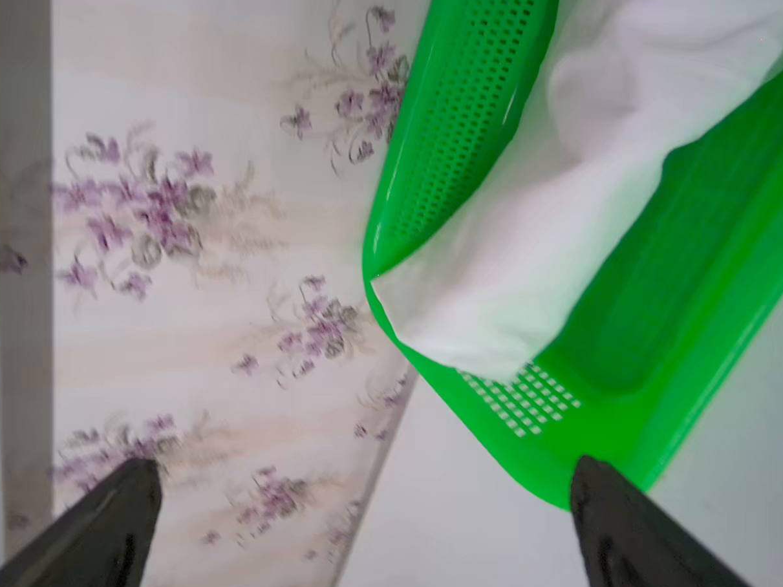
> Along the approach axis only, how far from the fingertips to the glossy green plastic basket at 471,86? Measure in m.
It's 0.300 meters.
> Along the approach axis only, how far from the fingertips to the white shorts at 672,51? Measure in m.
It's 0.164 meters.
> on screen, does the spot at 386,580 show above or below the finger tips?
The spot at 386,580 appears below the finger tips in the picture.
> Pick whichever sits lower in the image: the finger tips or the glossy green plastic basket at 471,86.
The finger tips are lower in the image.
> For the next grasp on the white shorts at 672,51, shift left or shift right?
Right!
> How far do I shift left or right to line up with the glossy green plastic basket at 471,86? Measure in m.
It comes to 0.091 meters right.
